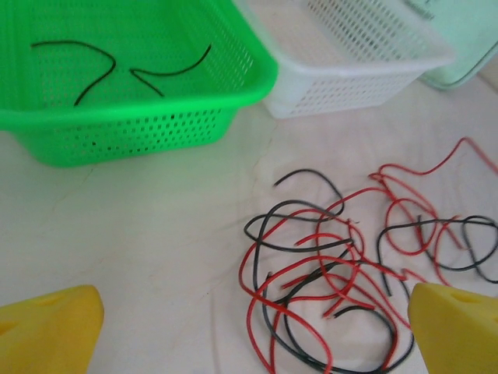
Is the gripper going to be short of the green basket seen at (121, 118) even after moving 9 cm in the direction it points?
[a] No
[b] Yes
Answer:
b
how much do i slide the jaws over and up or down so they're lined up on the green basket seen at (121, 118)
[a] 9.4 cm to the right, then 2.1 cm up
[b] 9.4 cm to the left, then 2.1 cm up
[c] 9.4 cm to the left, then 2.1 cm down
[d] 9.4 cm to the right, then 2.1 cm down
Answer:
b
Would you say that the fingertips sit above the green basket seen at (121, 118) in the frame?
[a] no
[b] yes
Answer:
a
